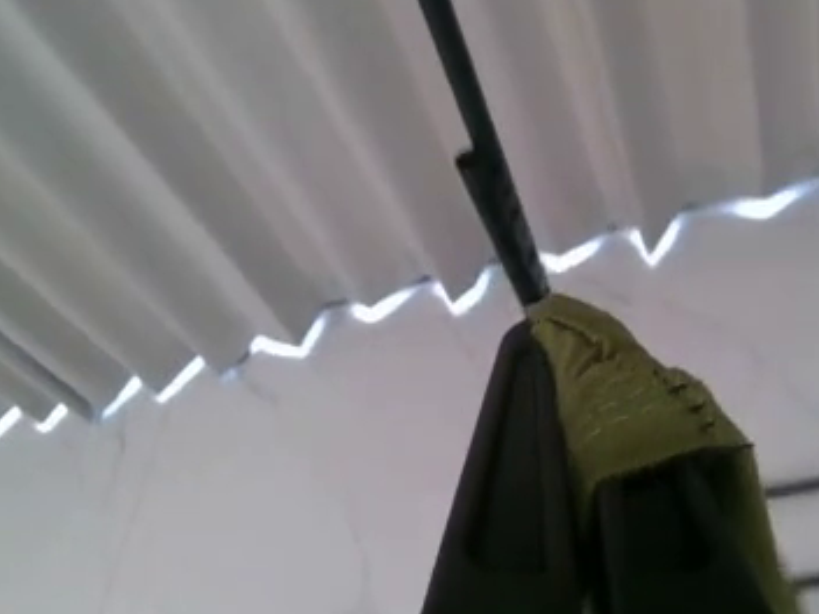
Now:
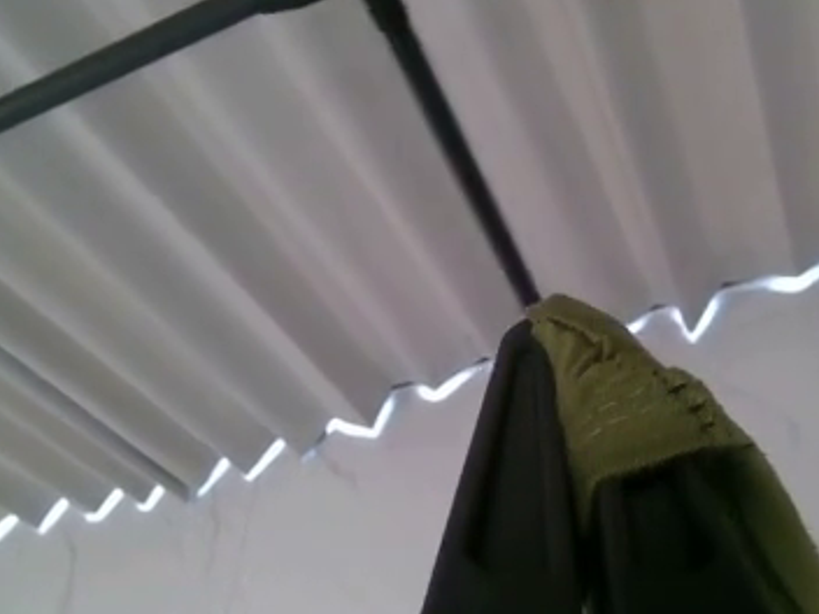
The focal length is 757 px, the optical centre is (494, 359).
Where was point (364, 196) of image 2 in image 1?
[298, 70]
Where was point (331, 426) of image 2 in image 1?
[255, 345]
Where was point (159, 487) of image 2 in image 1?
[61, 406]
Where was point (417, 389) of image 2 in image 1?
[352, 308]
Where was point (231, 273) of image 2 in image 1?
[143, 151]
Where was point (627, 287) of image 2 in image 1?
[586, 207]
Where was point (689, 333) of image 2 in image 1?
[648, 256]
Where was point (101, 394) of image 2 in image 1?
out of view
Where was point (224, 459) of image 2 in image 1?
[136, 378]
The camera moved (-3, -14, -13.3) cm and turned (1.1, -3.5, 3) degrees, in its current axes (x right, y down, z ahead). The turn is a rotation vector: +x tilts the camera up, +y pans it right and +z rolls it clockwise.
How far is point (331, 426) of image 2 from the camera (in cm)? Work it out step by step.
In image 1: (255, 345)
Lens distortion: small
Without the rotation = (255, 345) rotated by (-1.1, 3.5, -3) degrees = (305, 371)
Disparity in y = 371 − 426 = -55 px
Pixels from centre = 371 − 359 = 12 px
Depth = (focal length × move down − pixels from centre × move ahead) / disparity = (757 × (-14) − 12 × (-13.3)) / (-55) = (-10598 − (-159.6)) / (-55) = -10438.4 / (-55) = 189.8 cm
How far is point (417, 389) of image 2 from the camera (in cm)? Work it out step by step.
In image 1: (352, 308)
Lens distortion: small
Without the rotation = (352, 308) rotated by (-1.1, 3.5, -3) degrees = (397, 329)
Disparity in y = 329 − 389 = -60 px
Pixels from centre = 329 − 359 = -30 px
Depth = (focal length × move down − pixels from centre × move ahead) / disparity = (757 × (-14) − (-30) × (-13.3)) / (-60) = (-10598 − 399) / (-60) = -10997 / (-60) = 183.3 cm
